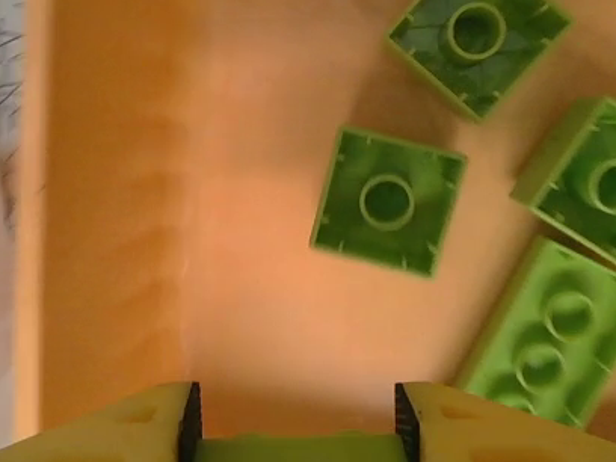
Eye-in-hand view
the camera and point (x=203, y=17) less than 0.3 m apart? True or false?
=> true
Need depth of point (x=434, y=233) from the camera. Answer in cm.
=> 14 cm
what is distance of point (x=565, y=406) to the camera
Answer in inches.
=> 6 in
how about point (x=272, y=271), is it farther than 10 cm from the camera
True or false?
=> true
